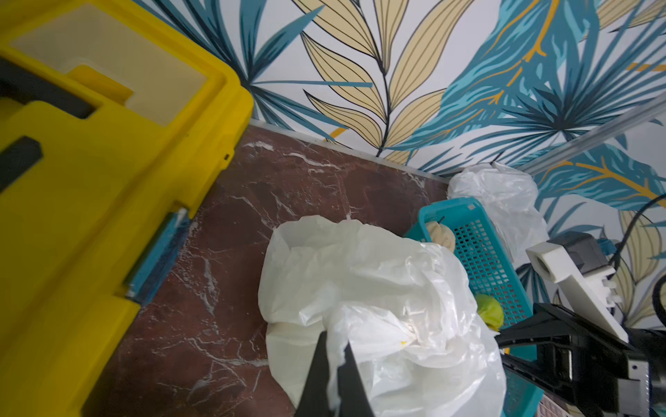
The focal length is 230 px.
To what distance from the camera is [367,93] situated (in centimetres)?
45.6

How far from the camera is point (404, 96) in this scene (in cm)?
47.6

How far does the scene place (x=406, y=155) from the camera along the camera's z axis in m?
0.65

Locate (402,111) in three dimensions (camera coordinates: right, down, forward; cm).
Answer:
(15.3, -19.7, 51.0)

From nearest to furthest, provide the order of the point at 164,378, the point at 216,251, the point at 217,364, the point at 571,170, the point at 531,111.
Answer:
the point at 164,378 → the point at 217,364 → the point at 216,251 → the point at 531,111 → the point at 571,170

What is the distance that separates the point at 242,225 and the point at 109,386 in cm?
20.7

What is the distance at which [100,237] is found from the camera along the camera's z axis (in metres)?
0.13

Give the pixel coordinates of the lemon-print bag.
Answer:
[379, 282]

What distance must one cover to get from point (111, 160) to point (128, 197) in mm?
24

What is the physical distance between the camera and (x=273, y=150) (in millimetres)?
441

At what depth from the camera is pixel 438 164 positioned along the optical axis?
716 millimetres

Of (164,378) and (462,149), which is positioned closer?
(164,378)

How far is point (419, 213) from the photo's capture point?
42.7cm

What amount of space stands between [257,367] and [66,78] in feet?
1.05

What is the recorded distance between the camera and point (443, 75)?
17.64 inches

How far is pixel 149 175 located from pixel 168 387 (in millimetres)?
228

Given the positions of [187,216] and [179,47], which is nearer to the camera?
[187,216]

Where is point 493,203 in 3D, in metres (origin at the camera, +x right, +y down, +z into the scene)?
(0.461, -0.010, 0.667)
